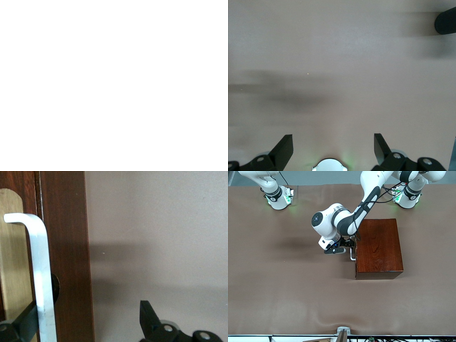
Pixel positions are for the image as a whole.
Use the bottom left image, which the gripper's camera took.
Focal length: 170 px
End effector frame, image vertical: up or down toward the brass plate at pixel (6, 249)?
up

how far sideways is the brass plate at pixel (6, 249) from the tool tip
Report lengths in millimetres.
67 millimetres left

